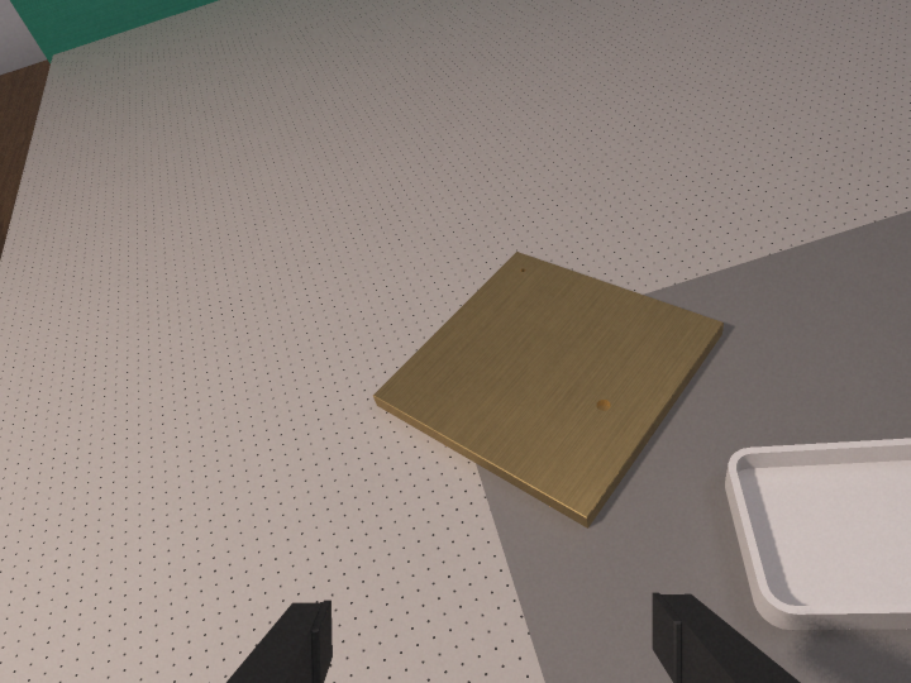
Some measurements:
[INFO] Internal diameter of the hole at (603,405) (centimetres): 0.8
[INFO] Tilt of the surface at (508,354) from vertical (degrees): 90
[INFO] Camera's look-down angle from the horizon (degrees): 45
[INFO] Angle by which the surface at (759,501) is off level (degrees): 0
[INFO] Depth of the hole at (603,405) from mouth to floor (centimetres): 0.5
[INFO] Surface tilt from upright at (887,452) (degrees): 1
